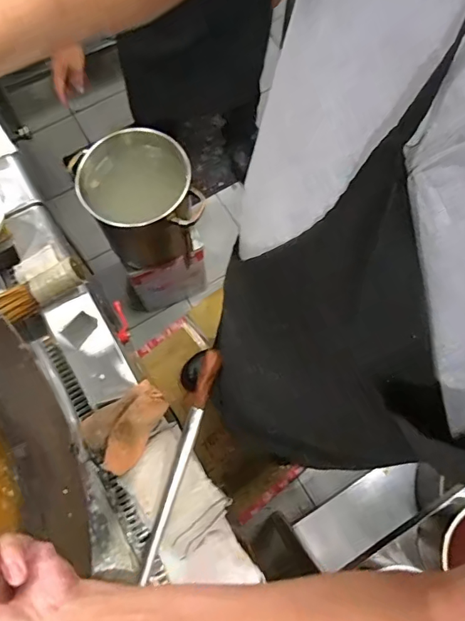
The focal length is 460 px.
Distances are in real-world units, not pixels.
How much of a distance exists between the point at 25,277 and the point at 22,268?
0.059 feet

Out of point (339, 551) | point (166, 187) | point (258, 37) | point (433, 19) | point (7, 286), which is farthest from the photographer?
point (258, 37)

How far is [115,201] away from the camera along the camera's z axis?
114.9 cm

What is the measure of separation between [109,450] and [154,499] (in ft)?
0.32

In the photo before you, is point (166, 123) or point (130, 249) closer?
point (130, 249)

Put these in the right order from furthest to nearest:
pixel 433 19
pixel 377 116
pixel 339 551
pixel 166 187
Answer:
pixel 339 551 → pixel 166 187 → pixel 377 116 → pixel 433 19

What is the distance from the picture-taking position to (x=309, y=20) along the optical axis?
0.26 metres

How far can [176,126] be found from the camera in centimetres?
159.9

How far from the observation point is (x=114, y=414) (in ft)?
2.20

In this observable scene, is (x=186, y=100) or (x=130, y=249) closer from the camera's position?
(x=130, y=249)

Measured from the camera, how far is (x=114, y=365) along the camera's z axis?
0.75 meters

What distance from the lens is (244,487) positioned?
1434 millimetres

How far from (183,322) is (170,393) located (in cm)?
24.5

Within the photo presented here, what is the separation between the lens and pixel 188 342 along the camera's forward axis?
61.82 inches

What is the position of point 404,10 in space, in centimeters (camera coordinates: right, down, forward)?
(7.5, -13.1, 20.1)

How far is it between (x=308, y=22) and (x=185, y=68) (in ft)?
4.34

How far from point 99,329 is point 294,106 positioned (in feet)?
1.92

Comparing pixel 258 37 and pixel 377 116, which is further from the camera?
pixel 258 37

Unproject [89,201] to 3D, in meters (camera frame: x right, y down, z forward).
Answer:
(-0.351, -0.269, 1.126)

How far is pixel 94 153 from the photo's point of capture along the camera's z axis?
1.08m

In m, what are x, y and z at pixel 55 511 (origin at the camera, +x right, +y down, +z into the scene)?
(-0.217, 0.246, 0.561)

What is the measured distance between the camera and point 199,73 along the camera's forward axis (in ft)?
4.82

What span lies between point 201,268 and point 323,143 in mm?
1195
